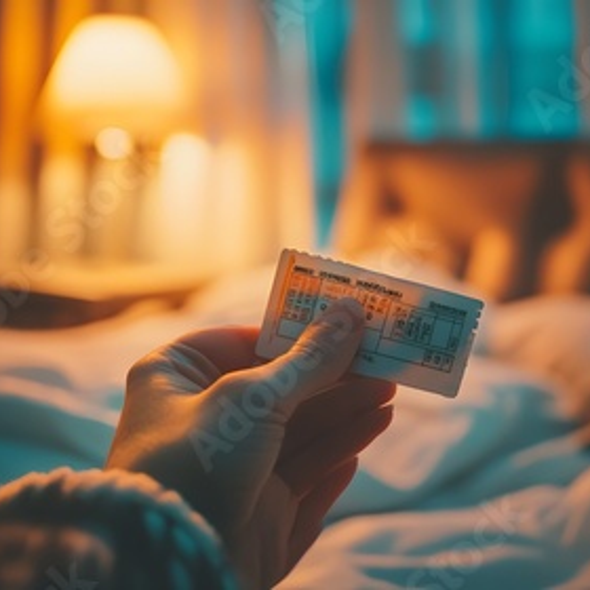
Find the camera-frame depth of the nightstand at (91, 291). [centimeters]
The depth is 258.1 centimeters.

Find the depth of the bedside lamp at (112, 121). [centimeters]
The depth is 265.3 centimeters.

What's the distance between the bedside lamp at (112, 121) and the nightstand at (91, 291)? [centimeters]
Just about 33.4 centimeters.

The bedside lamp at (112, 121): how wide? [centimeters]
About 24.2 centimeters across.

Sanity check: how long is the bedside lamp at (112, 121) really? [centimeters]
I'd guess 47.3 centimeters.

